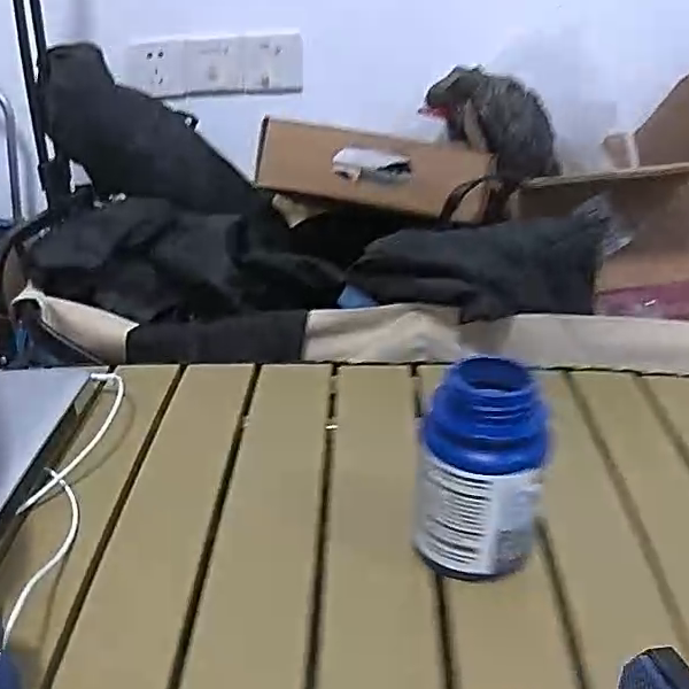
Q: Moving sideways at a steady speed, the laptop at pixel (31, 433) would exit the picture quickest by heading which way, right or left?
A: left
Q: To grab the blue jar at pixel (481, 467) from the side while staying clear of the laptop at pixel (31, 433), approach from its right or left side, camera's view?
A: right
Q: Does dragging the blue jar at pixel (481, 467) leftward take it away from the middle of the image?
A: no
